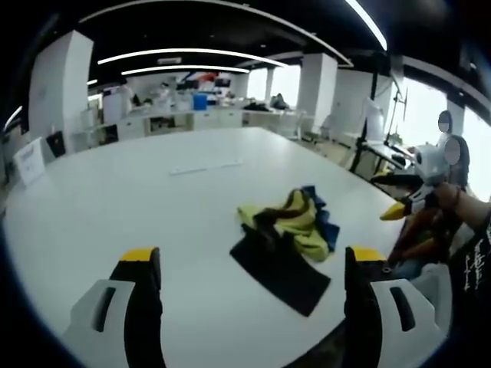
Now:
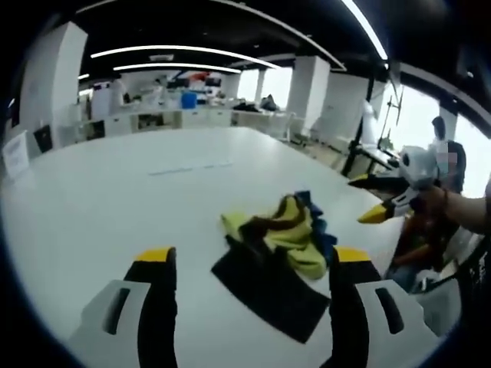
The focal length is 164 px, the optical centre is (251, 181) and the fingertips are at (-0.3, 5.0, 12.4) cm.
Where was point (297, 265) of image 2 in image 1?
[302, 249]
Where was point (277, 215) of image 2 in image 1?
[286, 206]
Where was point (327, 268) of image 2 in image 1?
[331, 255]
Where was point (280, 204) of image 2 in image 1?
[288, 197]
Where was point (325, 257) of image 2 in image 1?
[328, 242]
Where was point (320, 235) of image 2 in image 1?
[323, 224]
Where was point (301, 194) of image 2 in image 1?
[307, 188]
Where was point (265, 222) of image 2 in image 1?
[276, 212]
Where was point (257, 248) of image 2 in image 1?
[269, 233]
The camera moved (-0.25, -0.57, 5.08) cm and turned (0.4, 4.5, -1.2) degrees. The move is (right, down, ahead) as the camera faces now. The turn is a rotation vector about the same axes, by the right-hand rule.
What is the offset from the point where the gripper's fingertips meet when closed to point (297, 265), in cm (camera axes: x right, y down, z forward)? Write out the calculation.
In image 1: (302, 249)
Lens distortion: too large to triangulate
Estimated depth ≈ 23.8 cm
Right of the camera ≈ 7.6 cm
Down from the camera ≈ 14.0 cm
From the fingertips = (right, down, depth) - fingertips = (7.6, 14.0, 23.8) - (-0.3, 5.0, 12.4) = (7.9, 9.0, 11.4) cm
Is that point where the fingertips would close? no
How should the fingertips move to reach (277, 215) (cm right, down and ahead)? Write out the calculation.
In image 1: (286, 206)
Lens distortion: small
With the camera's turn undone = (286, 206) rotated by (-0.4, -4.5, 1.2) degrees = (272, 207)
Shift in y = 207 - 215 = -8 px, too small to triangulate
Estimated depth ≈ 32.0 cm
Right of the camera ≈ 5.2 cm
Down from the camera ≈ 6.9 cm
From the fingertips = (right, down, depth) - fingertips = (5.2, 6.9, 32.0) - (-0.3, 5.0, 12.4) = (5.5, 1.9, 19.6) cm
Is that point where the fingertips would close? no
